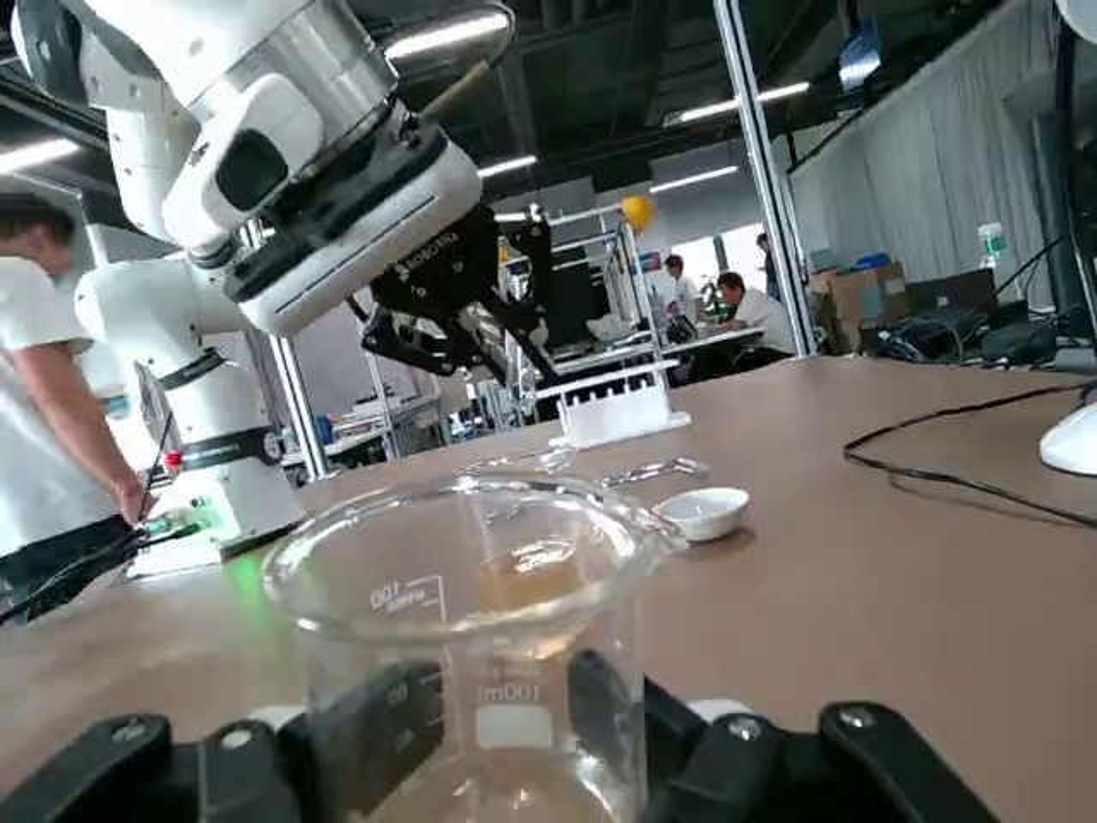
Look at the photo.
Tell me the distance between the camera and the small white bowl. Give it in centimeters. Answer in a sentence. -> The camera is 45.3 centimetres from the small white bowl.
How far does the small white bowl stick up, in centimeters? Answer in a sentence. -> I'd say 2.5 centimetres.
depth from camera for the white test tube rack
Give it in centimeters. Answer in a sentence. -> The camera is 102.2 centimetres from the white test tube rack.
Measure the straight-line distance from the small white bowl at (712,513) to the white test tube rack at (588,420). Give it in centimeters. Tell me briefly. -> About 57.4 centimetres, straight-line.
